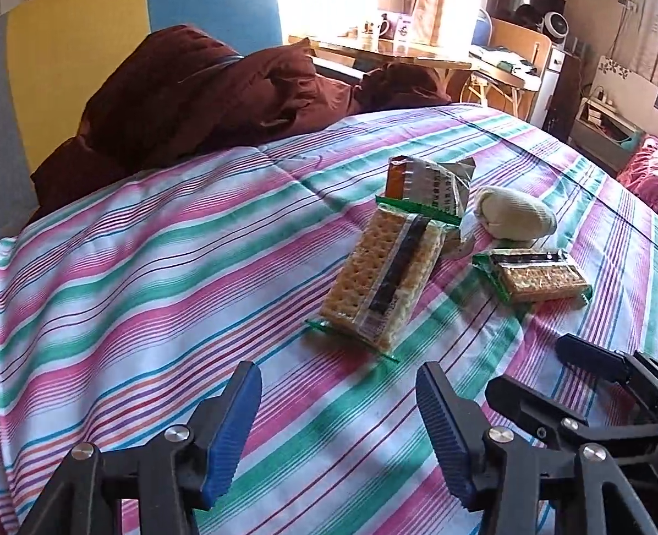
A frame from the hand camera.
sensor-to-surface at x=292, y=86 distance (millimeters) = 334
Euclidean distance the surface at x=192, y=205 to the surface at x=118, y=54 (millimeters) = 657
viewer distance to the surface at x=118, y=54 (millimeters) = 565
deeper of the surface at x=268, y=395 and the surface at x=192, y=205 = surface at x=192, y=205
